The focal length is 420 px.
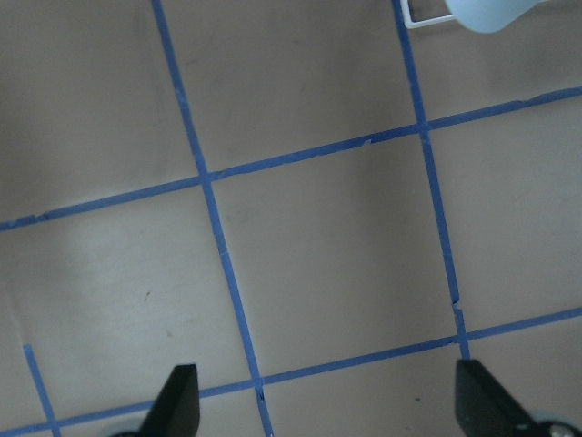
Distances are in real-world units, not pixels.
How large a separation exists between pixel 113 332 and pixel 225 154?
23.8 centimetres

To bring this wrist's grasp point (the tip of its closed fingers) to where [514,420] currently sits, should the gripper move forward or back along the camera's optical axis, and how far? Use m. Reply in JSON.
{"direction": "back", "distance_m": 0.051}

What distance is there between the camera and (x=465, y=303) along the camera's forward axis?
1.543ft

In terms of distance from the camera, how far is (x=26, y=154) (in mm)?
451

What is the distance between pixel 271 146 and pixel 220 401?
0.969ft

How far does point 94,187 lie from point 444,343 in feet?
1.39

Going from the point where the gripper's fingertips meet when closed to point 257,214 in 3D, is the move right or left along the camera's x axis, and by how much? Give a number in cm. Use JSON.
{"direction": "left", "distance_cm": 5.0}

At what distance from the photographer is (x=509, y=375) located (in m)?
0.48

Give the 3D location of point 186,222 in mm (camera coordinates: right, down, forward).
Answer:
(-115, 4, 460)

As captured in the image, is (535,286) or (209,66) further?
(535,286)

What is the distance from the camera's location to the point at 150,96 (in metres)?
0.44

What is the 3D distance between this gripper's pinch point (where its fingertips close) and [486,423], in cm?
5.9

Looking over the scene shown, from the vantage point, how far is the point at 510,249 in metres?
0.46

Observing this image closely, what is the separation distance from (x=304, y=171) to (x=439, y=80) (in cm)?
16.9

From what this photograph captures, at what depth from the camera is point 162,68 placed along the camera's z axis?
439 millimetres

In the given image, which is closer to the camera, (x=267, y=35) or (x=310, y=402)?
(x=267, y=35)

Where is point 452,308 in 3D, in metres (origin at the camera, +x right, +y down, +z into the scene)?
(0.178, 0.100, 0.471)

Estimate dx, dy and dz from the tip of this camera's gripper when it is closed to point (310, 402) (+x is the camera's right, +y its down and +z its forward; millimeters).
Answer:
(9, 154, 327)

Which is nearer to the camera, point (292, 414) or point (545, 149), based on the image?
point (545, 149)

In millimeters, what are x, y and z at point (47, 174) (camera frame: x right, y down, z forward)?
(-263, -48, 454)

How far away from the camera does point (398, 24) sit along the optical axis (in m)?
0.43

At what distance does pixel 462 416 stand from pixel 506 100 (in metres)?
0.39

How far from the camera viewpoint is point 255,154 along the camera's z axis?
0.45 meters

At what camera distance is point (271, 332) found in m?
0.48

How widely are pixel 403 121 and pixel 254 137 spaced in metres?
0.16
